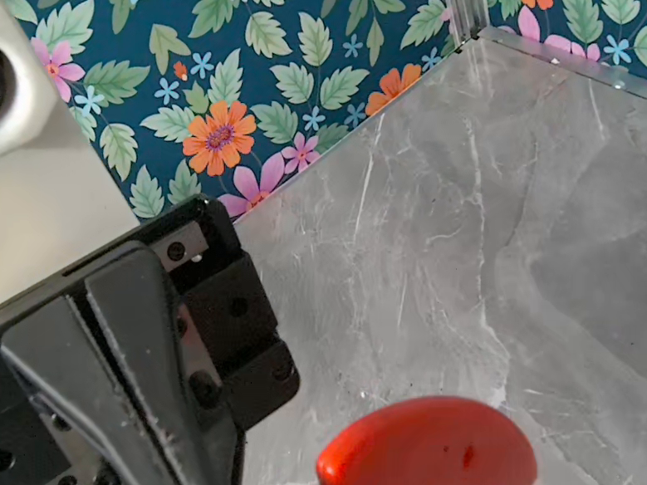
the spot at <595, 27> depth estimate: 672 mm.
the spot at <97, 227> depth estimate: 165 mm.
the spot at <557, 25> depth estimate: 718 mm.
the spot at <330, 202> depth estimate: 689 mm.
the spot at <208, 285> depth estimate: 173 mm.
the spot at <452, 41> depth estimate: 846 mm.
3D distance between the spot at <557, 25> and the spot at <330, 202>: 331 mm.
